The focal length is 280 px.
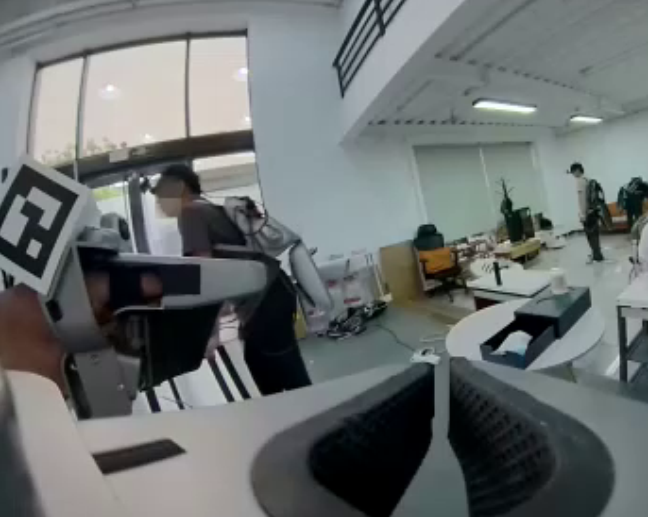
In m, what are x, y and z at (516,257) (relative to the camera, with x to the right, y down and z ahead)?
(3.464, 0.058, 4.474)

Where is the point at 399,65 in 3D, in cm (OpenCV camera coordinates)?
(56.0, -174.3, 221.0)

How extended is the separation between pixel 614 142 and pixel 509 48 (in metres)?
4.232

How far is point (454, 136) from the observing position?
15.623ft

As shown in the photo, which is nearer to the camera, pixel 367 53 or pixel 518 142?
pixel 367 53

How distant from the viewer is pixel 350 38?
3.438m

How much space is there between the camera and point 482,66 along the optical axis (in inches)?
99.52

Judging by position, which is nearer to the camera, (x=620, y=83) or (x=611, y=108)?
(x=620, y=83)

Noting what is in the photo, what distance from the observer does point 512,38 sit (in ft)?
6.375

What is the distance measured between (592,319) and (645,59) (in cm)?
453.4

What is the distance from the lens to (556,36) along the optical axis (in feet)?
5.798

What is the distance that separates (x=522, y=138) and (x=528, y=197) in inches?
55.59

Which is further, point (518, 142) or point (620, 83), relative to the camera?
point (518, 142)

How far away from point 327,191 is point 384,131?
1.427 meters

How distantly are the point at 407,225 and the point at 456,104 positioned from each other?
2148mm

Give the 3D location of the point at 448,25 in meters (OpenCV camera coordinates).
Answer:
(0.767, -1.717, 1.569)

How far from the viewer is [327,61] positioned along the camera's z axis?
162.88 inches

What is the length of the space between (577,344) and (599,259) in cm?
466.7

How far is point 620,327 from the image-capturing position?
3.037ft

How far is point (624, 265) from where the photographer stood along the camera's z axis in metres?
2.707

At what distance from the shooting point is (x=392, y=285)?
4549 millimetres

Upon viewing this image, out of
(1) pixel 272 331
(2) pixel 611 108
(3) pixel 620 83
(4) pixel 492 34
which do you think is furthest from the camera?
(2) pixel 611 108

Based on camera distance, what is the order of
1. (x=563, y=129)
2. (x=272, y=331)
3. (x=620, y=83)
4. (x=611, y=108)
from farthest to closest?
(x=563, y=129) > (x=611, y=108) > (x=620, y=83) > (x=272, y=331)
